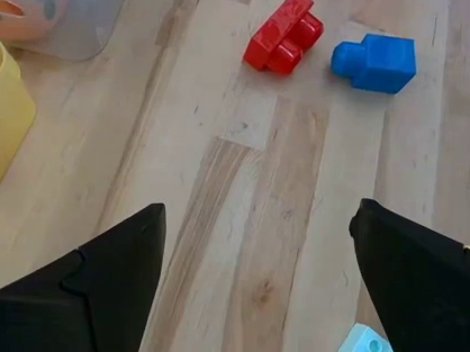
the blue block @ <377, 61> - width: 4.2 cm.
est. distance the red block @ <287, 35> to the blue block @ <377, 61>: 7.0 cm.
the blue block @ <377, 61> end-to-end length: 6.2 cm.
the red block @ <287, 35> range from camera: 28.2 cm.
